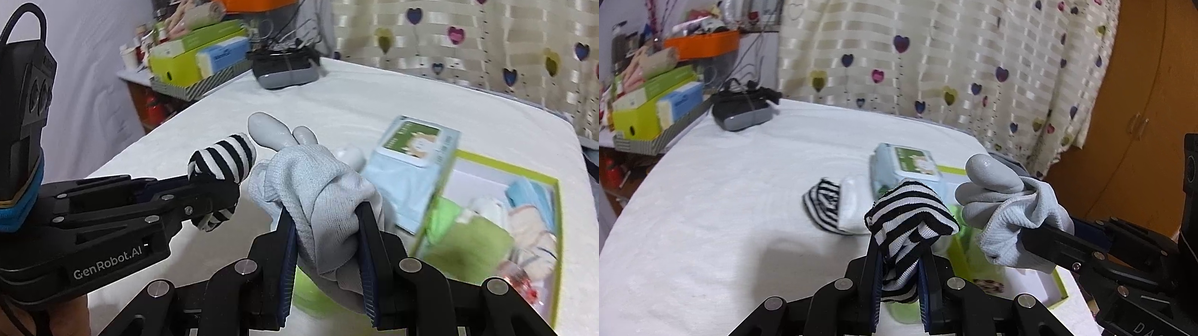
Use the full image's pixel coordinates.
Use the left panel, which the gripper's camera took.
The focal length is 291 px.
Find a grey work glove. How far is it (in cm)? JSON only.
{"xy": [321, 194], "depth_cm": 10.8}
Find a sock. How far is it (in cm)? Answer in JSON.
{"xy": [224, 159], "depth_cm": 15.9}
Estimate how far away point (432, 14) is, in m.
0.67
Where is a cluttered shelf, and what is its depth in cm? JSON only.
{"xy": [198, 58], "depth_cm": 68.1}
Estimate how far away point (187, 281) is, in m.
0.25
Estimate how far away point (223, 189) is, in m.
0.16
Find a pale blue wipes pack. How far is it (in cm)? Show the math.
Position in the image: (413, 166)
Edge pixels: (372, 152), (441, 186)
Span in the image = √((441 − 372)² + (186 − 152)²) = 77 px
Actual span ≈ 8.1 cm
Distance = focal length × actual span / span in the image = 291 × 8.1 / 77 = 30.6 cm
